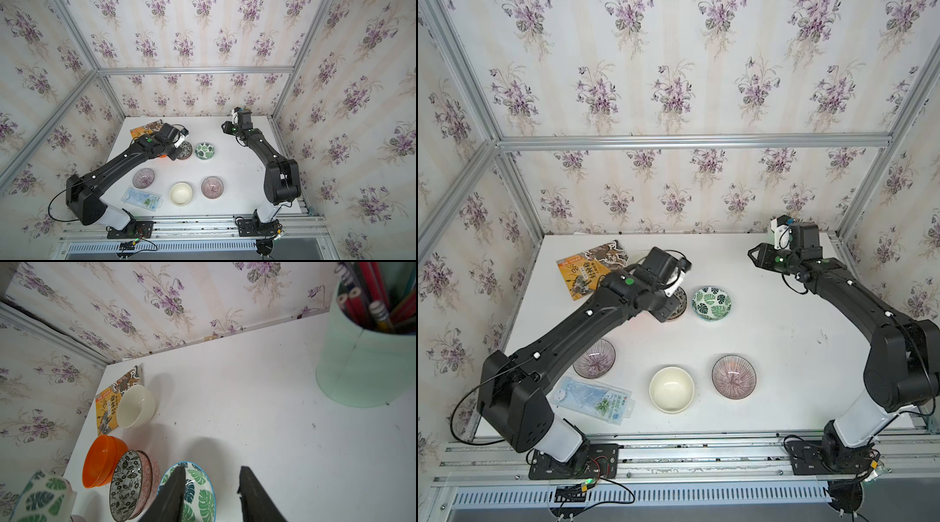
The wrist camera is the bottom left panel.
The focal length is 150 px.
[request] Teleop question: on the wrist feed, do I drive up or down to aim at the pencil cup located at <365, 356>? Answer in JSON.
[reply] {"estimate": "up"}
[request] Compute the distance along the gripper's forward axis from the finger tips to the cream bowl located at <135, 405>. In inches, please. Answer in JSON.
[reply] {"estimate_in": 12.4}
[request] In this picture, the pencil cup located at <365, 356> is left of the gripper or right? Answer in JSON.
[reply] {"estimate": "right"}
[request] Does the TCP fall short of the pencil cup located at <365, 356> after 1 inch along its heading? Answer in JSON.
[reply] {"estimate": true}
[request] Estimate how far the cream bowl located at <135, 405> sits to the left or right of the gripper tips. In inches, please. Answer in JSON. Count left as positive.
[reply] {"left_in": 9.0}
